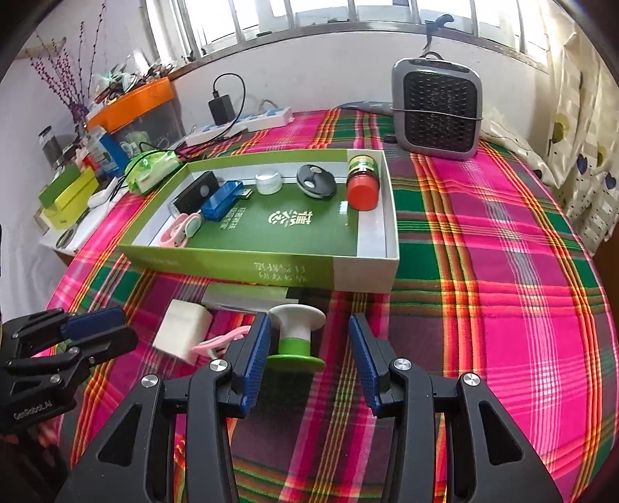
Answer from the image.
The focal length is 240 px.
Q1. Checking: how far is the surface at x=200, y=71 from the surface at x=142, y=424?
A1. The distance is about 73.1 cm.

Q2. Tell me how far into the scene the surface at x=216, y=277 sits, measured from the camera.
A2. I'd estimate 17.2 cm.

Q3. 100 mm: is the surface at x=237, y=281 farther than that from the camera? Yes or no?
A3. yes

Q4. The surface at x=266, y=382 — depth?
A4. That's 12.6 cm.

